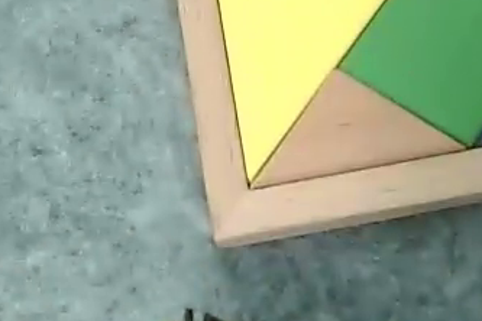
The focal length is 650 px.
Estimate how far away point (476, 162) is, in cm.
14.4
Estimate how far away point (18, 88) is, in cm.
17.1
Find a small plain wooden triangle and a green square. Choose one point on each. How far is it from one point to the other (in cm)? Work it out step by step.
Small plain wooden triangle: at (352, 130), depth ≈ 15.0 cm
Green square: at (447, 45), depth ≈ 14.9 cm
Offset in the image plane ≈ 2.9 cm
Depth offset = 15.0 - 14.9 = 0.1 cm
Straight-line distance = √(offset in the image plane² + depth offset²) = √(2.9² + 0.1²) = 2.9 cm
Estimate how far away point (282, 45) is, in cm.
15.3
